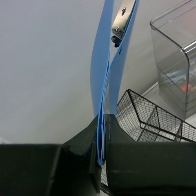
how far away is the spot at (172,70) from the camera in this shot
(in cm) about 44.7 centimetres
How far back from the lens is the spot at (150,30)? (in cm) about 57.1 centimetres
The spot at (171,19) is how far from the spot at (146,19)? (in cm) about 13.6 centimetres
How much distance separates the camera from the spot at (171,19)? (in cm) about 41.9 centimetres
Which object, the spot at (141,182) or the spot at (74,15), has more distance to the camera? the spot at (74,15)
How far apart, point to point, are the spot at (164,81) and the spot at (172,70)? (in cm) about 10.0 centimetres
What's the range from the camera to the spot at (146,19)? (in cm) about 53.9 centimetres
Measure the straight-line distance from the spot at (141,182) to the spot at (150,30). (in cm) about 63.0 centimetres
